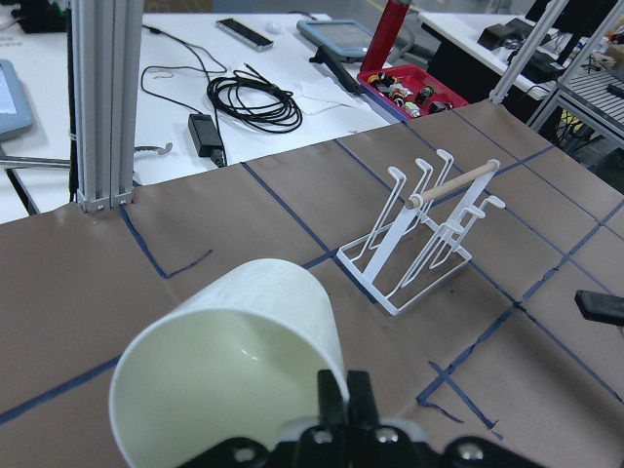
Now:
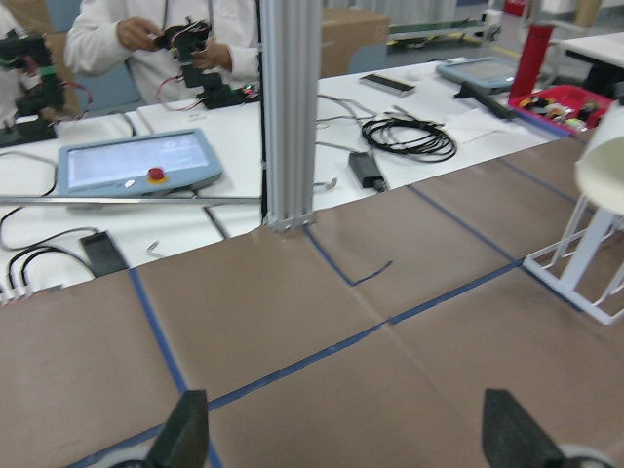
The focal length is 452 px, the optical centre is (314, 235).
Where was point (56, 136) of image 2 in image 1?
out of view
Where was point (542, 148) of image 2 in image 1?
[376, 133]
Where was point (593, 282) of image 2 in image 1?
[390, 274]
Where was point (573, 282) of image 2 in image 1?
[374, 274]
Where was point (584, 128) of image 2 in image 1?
[418, 113]
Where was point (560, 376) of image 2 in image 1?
[346, 367]
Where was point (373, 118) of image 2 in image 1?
[223, 73]
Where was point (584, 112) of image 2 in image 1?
[421, 96]
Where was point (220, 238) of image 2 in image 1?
[23, 211]
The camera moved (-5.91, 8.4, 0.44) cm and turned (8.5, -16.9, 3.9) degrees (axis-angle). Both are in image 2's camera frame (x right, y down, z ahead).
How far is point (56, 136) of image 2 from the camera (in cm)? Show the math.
Same point in image 1: out of view, so can't triangulate
Estimated depth ≈ 101.7 cm
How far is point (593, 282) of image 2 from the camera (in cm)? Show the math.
Same point in image 1: (390, 274)
Lens distortion: small
With the camera's turn undone = (390, 274) rotated by (-8.5, 16.9, -3.9) degrees = (548, 340)
Parallax in y = 340 - 282 = 58 px
Pixels from centre = 340 - 235 = 105 px
Depth = (focal length × move down - pixels from centre × move ahead) / parallax = (452 × 8.4 - 105 × 0.44) / 58 = (3796.8 - 46.2) / 58 = 3750.6 / 58 = 64.7 cm
